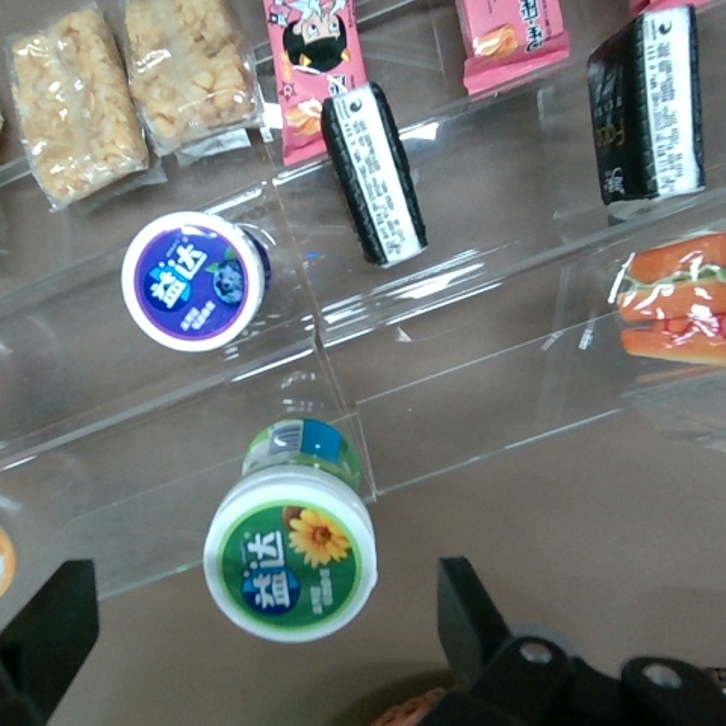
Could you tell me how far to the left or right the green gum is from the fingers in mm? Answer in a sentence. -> My estimate is 4 millimeters right.
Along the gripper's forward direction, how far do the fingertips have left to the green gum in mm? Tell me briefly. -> About 25 millimeters, forward only.
